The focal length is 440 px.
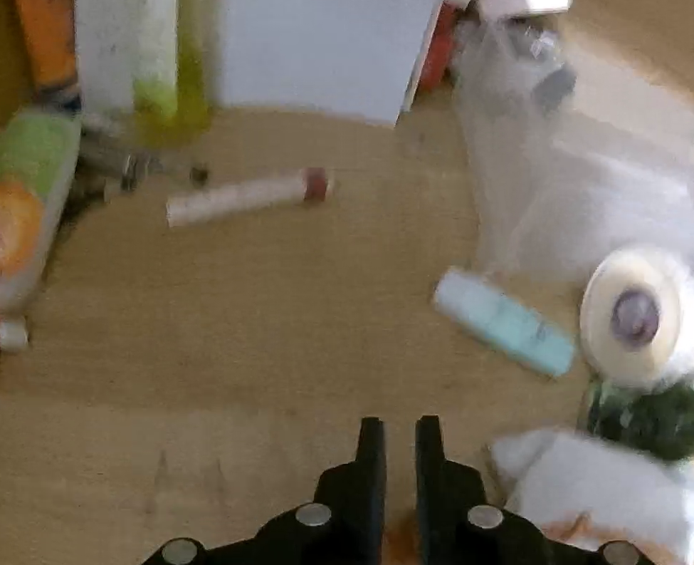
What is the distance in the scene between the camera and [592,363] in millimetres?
189

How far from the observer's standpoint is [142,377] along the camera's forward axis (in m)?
0.157

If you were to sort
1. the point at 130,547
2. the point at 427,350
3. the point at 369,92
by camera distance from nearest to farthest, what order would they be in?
the point at 130,547
the point at 427,350
the point at 369,92

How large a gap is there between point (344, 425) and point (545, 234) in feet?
0.409

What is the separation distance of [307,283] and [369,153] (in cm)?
10.3

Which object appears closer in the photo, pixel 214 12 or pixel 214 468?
pixel 214 468

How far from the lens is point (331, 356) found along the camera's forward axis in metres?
0.177

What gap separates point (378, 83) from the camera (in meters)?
0.255

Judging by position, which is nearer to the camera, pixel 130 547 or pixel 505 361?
pixel 130 547

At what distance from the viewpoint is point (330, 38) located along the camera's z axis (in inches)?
9.35

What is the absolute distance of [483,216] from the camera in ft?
0.764

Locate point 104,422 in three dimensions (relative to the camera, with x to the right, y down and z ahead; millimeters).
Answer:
(-95, 50, 144)

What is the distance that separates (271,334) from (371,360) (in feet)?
0.141

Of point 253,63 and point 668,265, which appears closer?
point 668,265

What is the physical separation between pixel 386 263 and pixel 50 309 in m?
0.161

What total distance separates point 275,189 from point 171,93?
0.279ft

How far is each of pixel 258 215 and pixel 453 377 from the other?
0.121m

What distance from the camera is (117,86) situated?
202 millimetres

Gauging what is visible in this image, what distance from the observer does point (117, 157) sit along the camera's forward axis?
20.9 centimetres

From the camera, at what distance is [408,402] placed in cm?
17.1

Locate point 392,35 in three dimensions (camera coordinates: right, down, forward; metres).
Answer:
(0.022, -0.146, 0.228)

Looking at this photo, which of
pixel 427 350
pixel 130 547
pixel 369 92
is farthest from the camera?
pixel 369 92

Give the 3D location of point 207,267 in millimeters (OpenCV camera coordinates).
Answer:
(-63, -7, 190)
